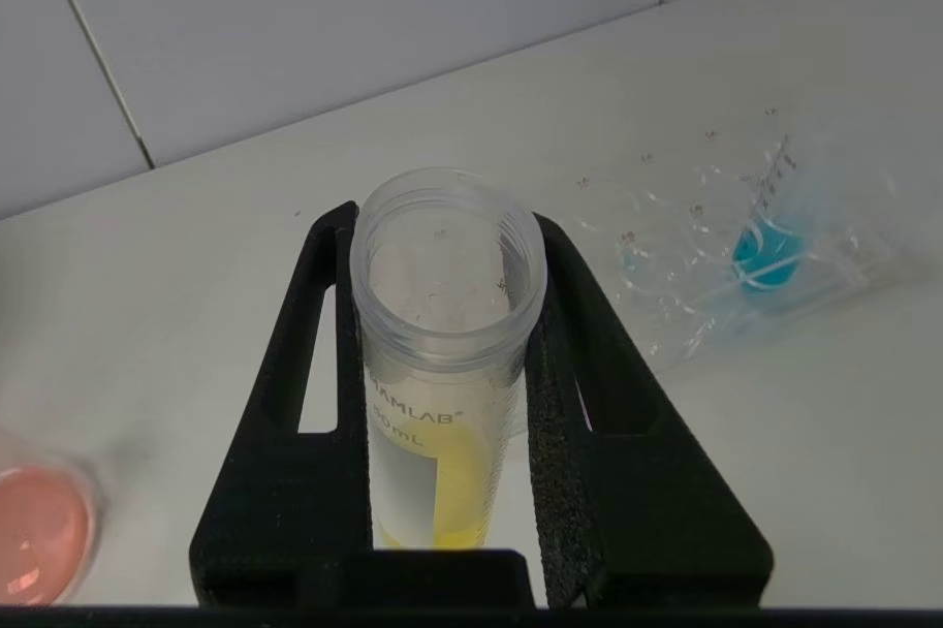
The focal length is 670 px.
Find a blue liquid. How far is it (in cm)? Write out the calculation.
Pixel: (766, 247)
Edges: (737, 245), (793, 273)
Size in pixels = sqrt((793 - 737)**2 + (273 - 245)**2) = 63 px
Actual size ~ 3.1 cm
Distance from the camera = focal length * actual size / size in pixels = 670 * 3.1 / 63 = 33.0 cm
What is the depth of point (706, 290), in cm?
35.2
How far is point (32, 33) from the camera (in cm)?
35.4
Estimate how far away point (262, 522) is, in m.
0.068
